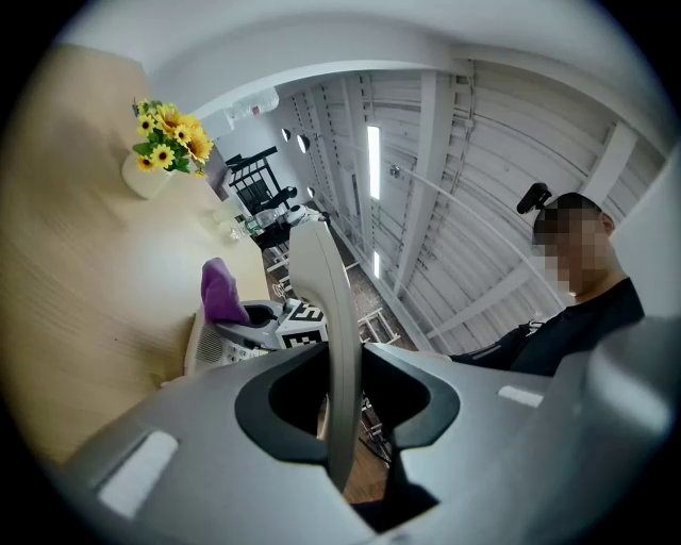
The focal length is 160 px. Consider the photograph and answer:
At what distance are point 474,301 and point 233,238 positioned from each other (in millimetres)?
3233

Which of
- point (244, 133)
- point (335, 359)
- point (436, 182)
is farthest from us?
point (244, 133)

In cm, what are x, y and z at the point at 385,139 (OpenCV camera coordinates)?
(76.4, -229.1, 238.1)

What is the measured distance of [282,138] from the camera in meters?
4.097

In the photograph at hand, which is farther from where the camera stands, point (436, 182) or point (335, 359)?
point (436, 182)

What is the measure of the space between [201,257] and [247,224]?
292 mm

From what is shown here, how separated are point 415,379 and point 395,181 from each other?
11.106 ft

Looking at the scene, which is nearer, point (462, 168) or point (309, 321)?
point (309, 321)

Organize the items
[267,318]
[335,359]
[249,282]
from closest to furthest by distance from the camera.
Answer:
[335,359] < [267,318] < [249,282]

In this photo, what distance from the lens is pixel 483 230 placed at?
5.358ft

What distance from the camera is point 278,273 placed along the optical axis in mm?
3637

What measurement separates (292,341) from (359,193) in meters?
4.152

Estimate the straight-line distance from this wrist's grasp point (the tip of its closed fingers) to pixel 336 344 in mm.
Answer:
17

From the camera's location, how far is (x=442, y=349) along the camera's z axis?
3.542 m

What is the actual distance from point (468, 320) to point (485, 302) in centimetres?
86.4

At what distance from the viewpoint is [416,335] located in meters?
4.140

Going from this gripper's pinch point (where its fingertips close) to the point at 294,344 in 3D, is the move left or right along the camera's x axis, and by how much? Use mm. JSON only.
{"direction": "left", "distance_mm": 72}

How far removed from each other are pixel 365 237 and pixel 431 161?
340.0cm

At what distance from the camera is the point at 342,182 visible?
4.760 m

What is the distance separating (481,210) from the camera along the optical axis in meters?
1.519

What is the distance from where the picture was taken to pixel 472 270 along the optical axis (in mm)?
2065

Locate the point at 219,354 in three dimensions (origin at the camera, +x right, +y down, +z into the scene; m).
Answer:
(-0.206, 0.147, 0.210)

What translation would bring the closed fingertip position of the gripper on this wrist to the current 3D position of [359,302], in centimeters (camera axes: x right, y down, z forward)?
(50.0, 106.2, 486.1)

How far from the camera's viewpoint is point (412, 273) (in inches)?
151.68

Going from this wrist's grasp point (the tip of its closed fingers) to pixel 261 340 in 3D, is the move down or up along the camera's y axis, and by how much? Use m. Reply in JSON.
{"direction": "down", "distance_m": 0.053}

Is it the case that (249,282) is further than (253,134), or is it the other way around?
(253,134)

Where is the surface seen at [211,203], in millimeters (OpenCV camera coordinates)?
(-498, -241, 482)
